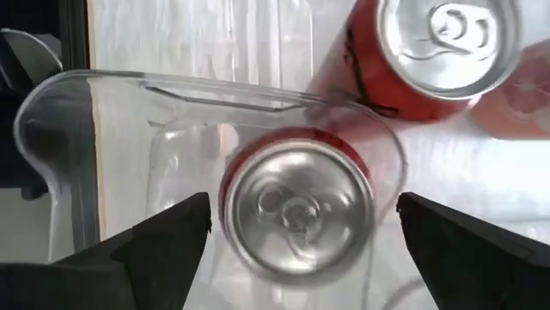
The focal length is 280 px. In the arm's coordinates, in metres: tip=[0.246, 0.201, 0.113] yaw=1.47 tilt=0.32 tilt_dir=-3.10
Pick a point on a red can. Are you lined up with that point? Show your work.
Red can: at (510, 113)
Going straight down, the gripper lands at: (298, 171)
Gap right in the picture ≈ 0.140 m
Gap up in the picture ≈ 0.043 m
Picture right, in the arm's axes = (cos(yaw), sin(yaw)) = (cos(1.47), sin(1.47)) = (0.101, 0.995)
Picture up, in the arm's axes = (-sin(yaw), cos(yaw)) = (-0.995, 0.101)
Move = gap right × picture right + gap up × picture up = 0.140 × (0.101, 0.995) + 0.043 × (-0.995, 0.101) = (-0.029, 0.144) m
New position = tip + move = (0.246, 0.201) + (-0.029, 0.144) = (0.217, 0.345) m
Length of the move = √((-0.029)² + 0.144²) = 0.147 m
Lined up (within 0.02 m)? 0.147 ≥ 0.02, so no
